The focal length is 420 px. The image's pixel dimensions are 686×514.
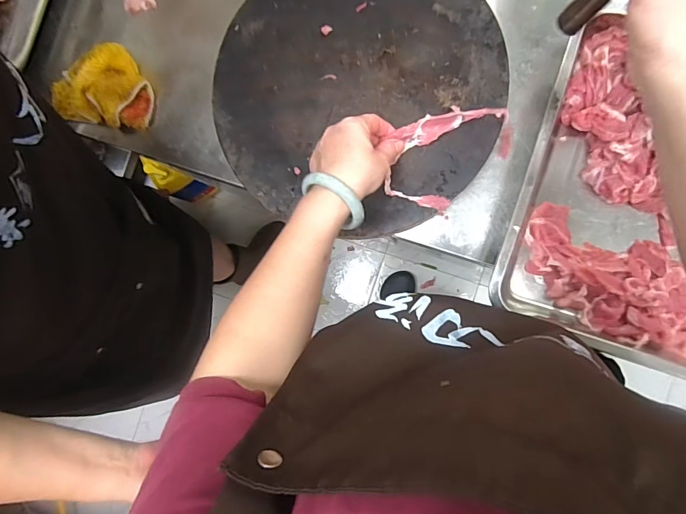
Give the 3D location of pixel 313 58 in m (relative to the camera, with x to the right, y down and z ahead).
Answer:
(-0.033, -0.224, 0.474)

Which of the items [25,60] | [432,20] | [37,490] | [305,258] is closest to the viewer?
[305,258]

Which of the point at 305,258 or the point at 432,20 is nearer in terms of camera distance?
the point at 305,258

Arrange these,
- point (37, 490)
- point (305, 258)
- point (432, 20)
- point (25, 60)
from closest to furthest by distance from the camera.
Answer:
point (305, 258)
point (37, 490)
point (432, 20)
point (25, 60)

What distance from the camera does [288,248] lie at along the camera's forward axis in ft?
1.178

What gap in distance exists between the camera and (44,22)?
0.542m

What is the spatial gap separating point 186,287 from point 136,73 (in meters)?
0.338

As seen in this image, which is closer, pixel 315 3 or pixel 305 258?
pixel 305 258

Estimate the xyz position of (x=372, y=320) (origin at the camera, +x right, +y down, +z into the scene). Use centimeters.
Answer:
(2.2, 4.7, 30.9)

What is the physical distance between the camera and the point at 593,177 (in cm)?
44.7

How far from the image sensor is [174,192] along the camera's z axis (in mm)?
1164

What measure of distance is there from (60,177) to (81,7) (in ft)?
0.965

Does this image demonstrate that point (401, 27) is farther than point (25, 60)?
No

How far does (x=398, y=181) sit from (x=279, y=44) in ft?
0.681

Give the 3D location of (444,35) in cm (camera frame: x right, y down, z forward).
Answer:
(11.1, -24.1, 45.2)

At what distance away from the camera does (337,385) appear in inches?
10.22

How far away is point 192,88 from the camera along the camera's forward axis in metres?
0.529

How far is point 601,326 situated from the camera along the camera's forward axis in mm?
441

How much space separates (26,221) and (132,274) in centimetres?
19.7

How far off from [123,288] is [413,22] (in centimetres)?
46.8

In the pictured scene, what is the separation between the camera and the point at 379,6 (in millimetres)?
463

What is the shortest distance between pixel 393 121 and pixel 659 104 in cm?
24.7

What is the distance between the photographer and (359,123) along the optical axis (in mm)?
401
